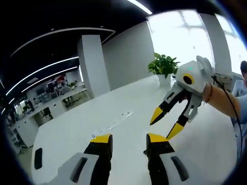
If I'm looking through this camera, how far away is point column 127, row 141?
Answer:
26.0 centimeters
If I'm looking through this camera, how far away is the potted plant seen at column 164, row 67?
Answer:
67.9 centimeters
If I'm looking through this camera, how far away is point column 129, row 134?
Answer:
29.2 centimeters
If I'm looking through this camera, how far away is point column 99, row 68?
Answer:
226.0 centimeters
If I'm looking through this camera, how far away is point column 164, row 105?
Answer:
19.1 centimeters
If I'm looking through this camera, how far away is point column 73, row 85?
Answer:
361.9 centimeters
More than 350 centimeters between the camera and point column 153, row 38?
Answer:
nope
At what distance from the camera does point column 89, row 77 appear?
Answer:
210.7 centimeters
